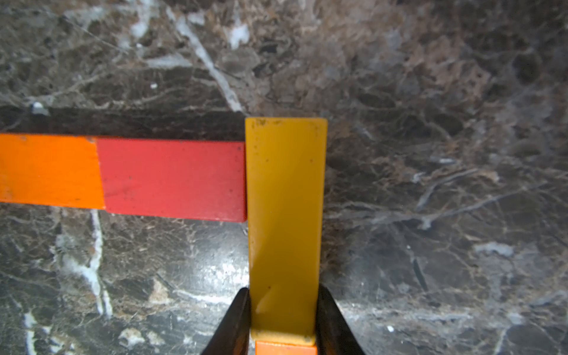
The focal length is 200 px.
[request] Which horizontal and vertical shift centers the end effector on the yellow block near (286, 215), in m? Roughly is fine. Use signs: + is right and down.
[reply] 0.00, -0.04
